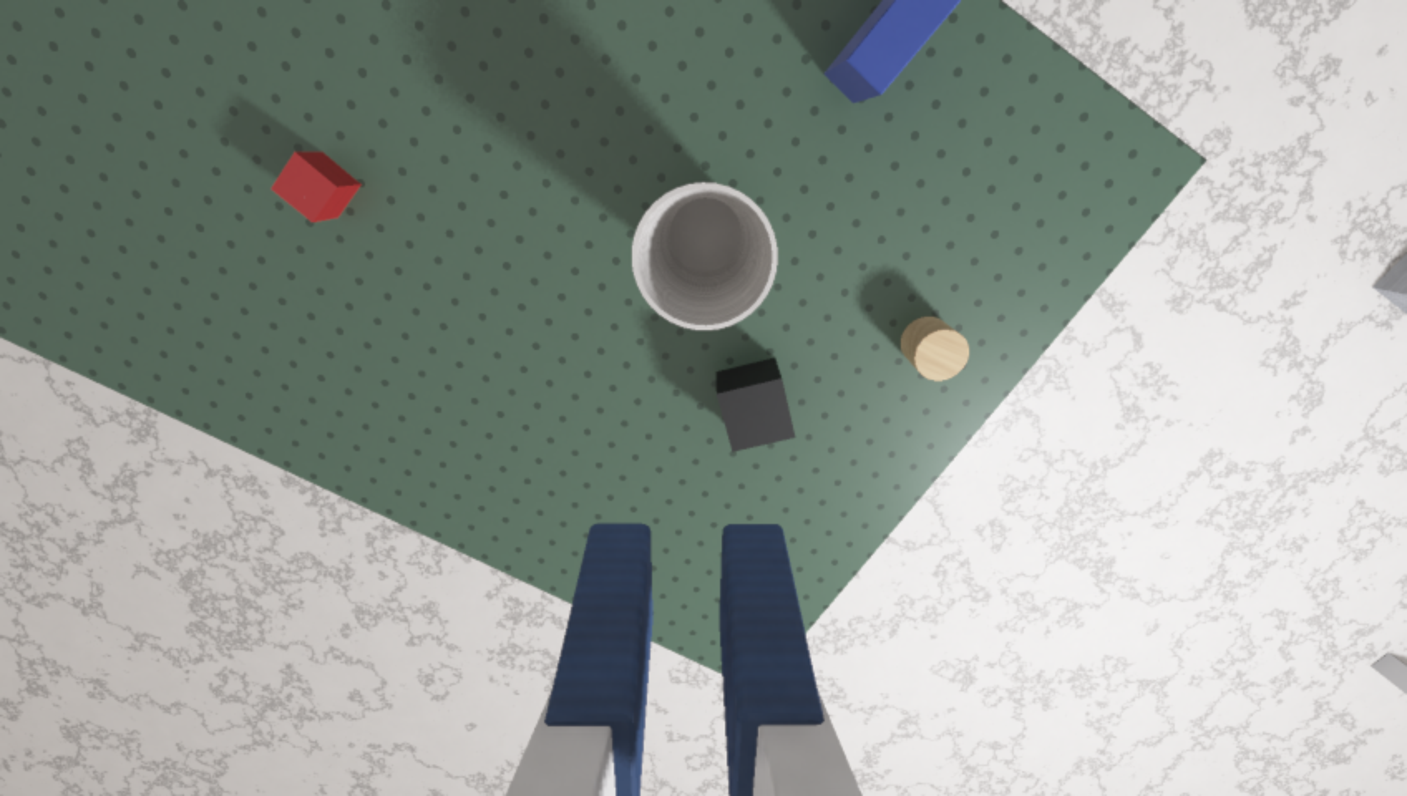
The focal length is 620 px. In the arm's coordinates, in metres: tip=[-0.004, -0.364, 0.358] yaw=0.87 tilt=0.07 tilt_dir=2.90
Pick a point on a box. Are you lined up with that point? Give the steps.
Box: at (886, 45)
Going straight down, the gripper lands at: (704, 241)
Gap right in the picture ≈ 0.101 m
Gap up in the picture ≈ 0.119 m
Picture right, in the arm's axes = (cos(yaw), sin(yaw)) = (cos(0.87), sin(0.87)) = (0.645, 0.764)
Picture up, in the arm's axes = (-sin(yaw), cos(yaw)) = (-0.764, 0.645)
Move = gap right · picture right + gap up · picture up = 0.101 · (0.645, 0.764) + 0.119 · (-0.764, 0.645) = (-0.026, 0.154) m
Target = tip + move = (-0.004, -0.364) + (-0.026, 0.154) = (-0.030, -0.210) m
Distance to move = √((-0.026)² + 0.154²) = 0.156 m
Lined up (within 0.02 m)? 0.156 ≥ 0.02, so no
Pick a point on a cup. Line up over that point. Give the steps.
Cup: at (704, 256)
Going straight down, the gripper lands at: (704, 241)
Gap right in the picture ≈ 0.000 m
Gap up in the picture ≈ -0.011 m
Picture right, in the arm's axes = (cos(yaw), sin(yaw)) = (cos(0.87), sin(0.87)) = (0.645, 0.764)
Picture up, in the arm's axes = (-sin(yaw), cos(yaw)) = (-0.764, 0.645)
Move = gap right · picture right + gap up · picture up = 0.000 · (0.645, 0.764) + (-0.011) · (-0.764, 0.645) = (0.008, -0.007) m
Target = tip + move = (-0.004, -0.364) + (0.008, -0.007) = (0.004, -0.371) m
Distance to move = √(0.008² + (-0.007)²) = 0.011 m
Lined up to begin with (within 0.02 m)? 0.011 < 0.02, so yes
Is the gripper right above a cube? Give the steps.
Cube: at (316, 186)
Going straight down, the gripper lands at: (704, 241)
Gap right in the picture ≈ -0.264 m
Gap up in the picture ≈ 0.036 m
Picture right, in the arm's axes = (cos(yaw), sin(yaw)) = (cos(0.87), sin(0.87)) = (0.645, 0.764)
Picture up, in the arm's axes = (-sin(yaw), cos(yaw)) = (-0.764, 0.645)
Move = gap right · picture right + gap up · picture up = -0.264 · (0.645, 0.764) + 0.036 · (-0.764, 0.645) = (-0.198, -0.178) m
Target = tip + move = (-0.004, -0.364) + (-0.198, -0.178) = (-0.202, -0.542) m
Distance to move = √((-0.198)² + (-0.178)²) = 0.266 m
Lined up (within 0.02 m)? 0.266 ≥ 0.02, so no
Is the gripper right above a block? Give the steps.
Block: at (754, 405)
Going straight down, the gripper lands at: (704, 241)
Gap right in the picture ≈ 0.039 m
Gap up in the picture ≈ -0.113 m
Picture right, in the arm's axes = (cos(yaw), sin(yaw)) = (cos(0.87), sin(0.87)) = (0.645, 0.764)
Picture up, in the arm's axes = (-sin(yaw), cos(yaw)) = (-0.764, 0.645)
Move = gap right · picture right + gap up · picture up = 0.039 · (0.645, 0.764) + (-0.113) · (-0.764, 0.645) = (0.111, -0.043) m
Target = tip + move = (-0.004, -0.364) + (0.111, -0.043) = (0.107, -0.407) m
Distance to move = √(0.111² + (-0.043)²) = 0.119 m
Lined up (within 0.02 m)? 0.119 ≥ 0.02, so no
